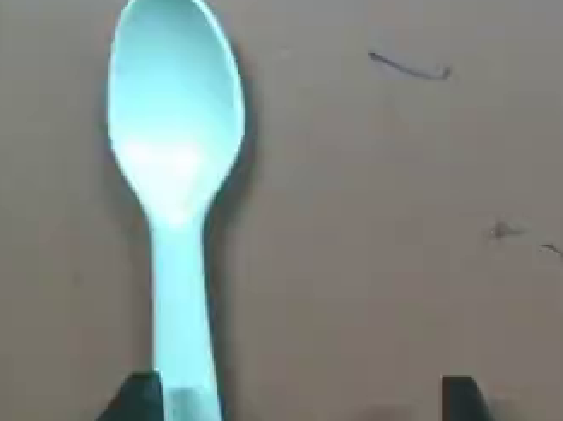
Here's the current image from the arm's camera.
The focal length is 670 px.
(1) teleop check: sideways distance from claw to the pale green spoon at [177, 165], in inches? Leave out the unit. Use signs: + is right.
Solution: -1.2
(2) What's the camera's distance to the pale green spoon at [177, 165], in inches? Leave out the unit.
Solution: 6.0
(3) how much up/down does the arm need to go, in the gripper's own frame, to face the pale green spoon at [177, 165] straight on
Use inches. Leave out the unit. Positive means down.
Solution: -2.1
